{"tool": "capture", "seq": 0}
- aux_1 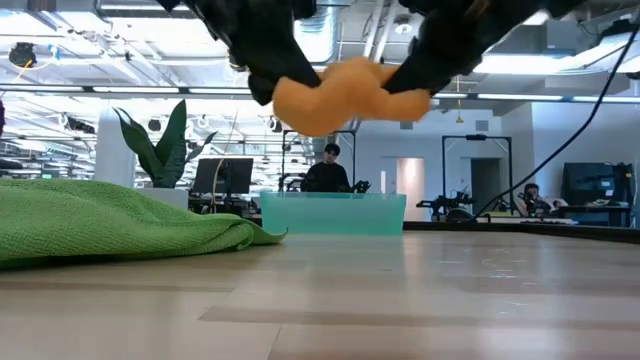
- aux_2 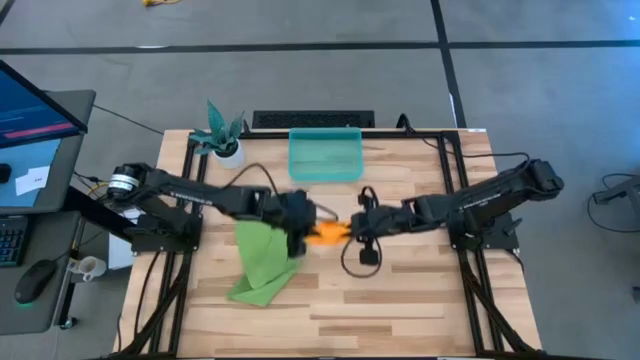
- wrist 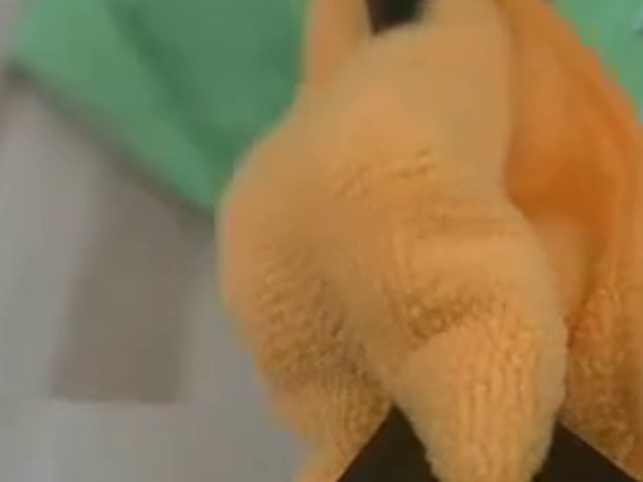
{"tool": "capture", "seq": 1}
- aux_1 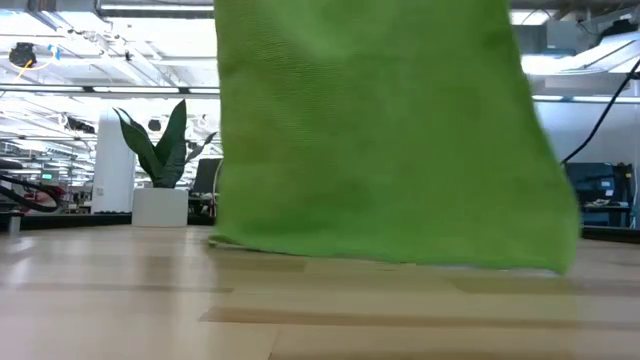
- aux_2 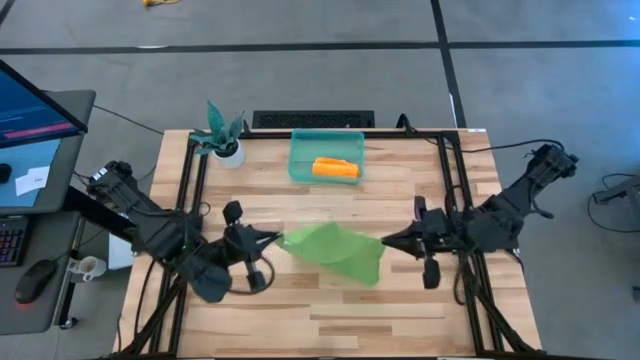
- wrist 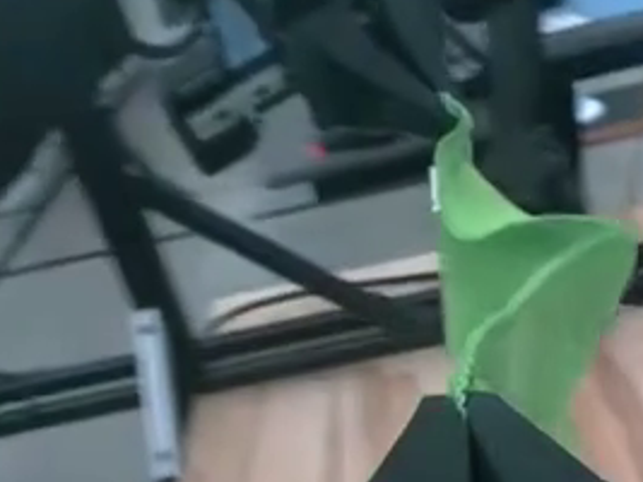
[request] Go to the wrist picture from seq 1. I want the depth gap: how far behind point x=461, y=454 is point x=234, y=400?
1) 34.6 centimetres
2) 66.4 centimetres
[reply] 2) 66.4 centimetres
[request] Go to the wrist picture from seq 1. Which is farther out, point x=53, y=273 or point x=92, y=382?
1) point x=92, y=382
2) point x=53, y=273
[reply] 2) point x=53, y=273
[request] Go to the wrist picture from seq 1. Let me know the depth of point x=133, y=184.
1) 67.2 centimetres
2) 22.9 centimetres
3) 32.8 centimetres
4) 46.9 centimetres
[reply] 1) 67.2 centimetres
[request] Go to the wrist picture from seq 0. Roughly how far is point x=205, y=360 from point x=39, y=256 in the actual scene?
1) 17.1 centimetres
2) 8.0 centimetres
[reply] 2) 8.0 centimetres
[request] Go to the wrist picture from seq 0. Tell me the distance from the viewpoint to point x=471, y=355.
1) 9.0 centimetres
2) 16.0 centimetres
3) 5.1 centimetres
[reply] 1) 9.0 centimetres
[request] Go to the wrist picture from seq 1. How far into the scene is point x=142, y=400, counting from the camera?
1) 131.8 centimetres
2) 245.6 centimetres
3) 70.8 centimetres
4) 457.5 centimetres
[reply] 3) 70.8 centimetres
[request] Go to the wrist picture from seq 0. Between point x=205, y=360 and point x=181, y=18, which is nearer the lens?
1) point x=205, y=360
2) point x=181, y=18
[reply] 1) point x=205, y=360
